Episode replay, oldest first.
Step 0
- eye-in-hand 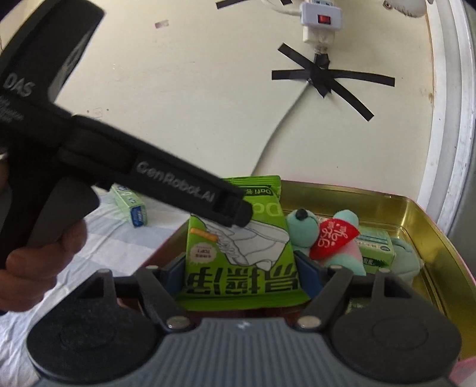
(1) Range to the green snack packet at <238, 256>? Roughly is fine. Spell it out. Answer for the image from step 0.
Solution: one hundred twenty-six millimetres
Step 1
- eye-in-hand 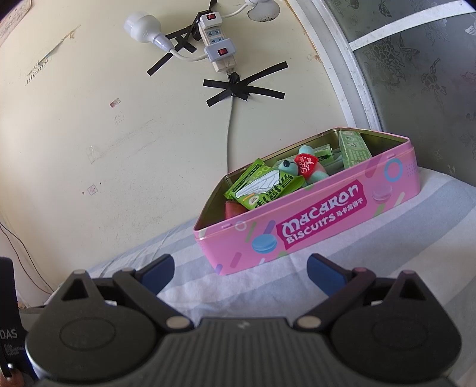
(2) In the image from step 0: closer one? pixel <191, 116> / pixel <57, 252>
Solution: pixel <57, 252>
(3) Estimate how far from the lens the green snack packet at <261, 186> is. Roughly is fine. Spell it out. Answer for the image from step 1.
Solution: three hundred twenty-five millimetres
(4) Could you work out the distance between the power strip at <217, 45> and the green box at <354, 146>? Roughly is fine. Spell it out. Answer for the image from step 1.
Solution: three hundred sixty-eight millimetres
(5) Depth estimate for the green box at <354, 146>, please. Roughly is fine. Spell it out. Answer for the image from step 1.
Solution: three hundred nine millimetres
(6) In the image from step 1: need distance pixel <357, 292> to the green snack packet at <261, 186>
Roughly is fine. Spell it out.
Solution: two hundred sixty-two millimetres
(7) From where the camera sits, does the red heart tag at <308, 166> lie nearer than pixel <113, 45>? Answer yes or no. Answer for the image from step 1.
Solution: yes
